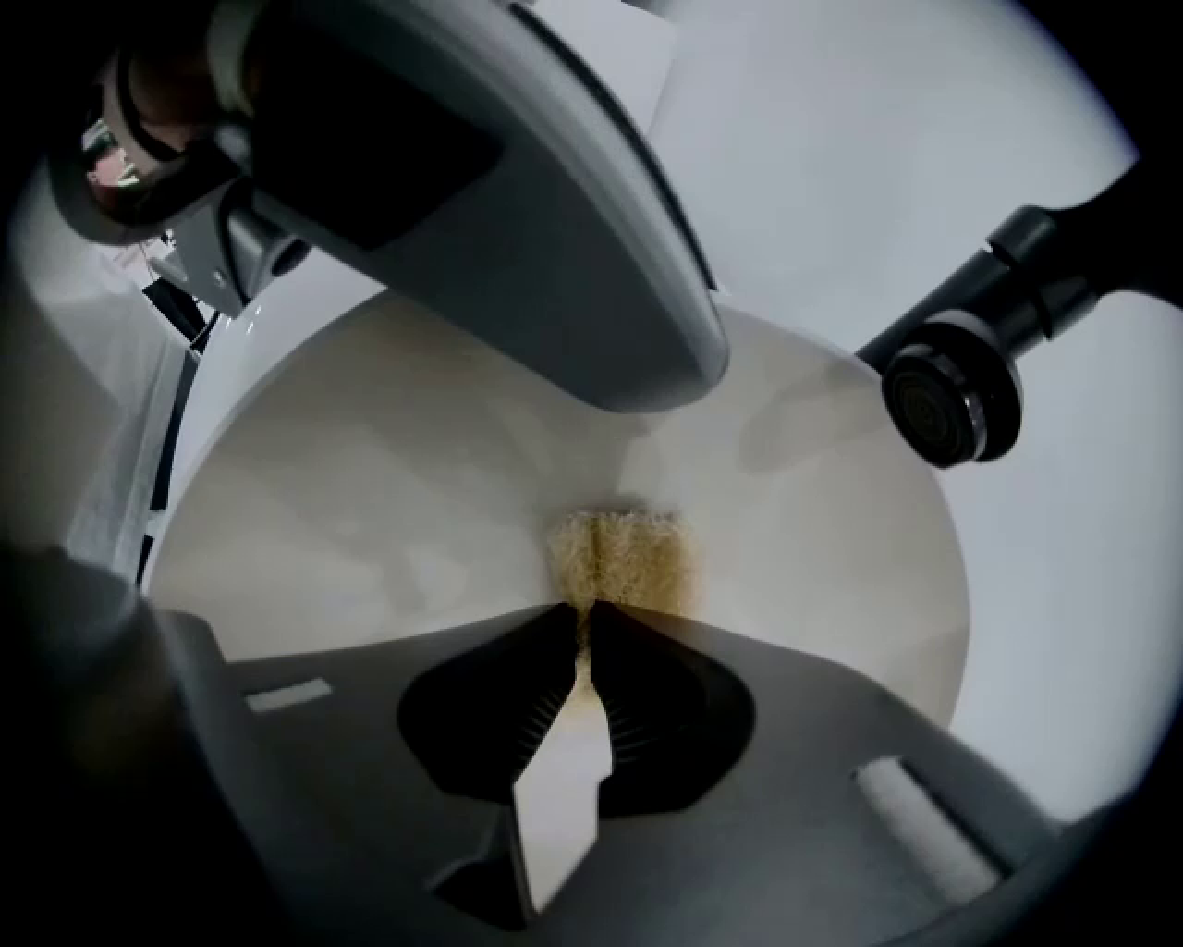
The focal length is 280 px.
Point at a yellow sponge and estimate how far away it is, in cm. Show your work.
Position in the image: (618, 561)
Edges: (551, 575), (688, 552)
Span in pixels = sqrt((688 - 551)^2 + (575 - 552)^2) = 139 px
Physical span: about 5.4 cm
Depth = focal length * physical span / span in pixels = 280 * 5.4 / 139 = 10.9 cm
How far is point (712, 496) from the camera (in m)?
0.098
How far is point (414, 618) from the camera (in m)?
0.100
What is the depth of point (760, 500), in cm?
9.6
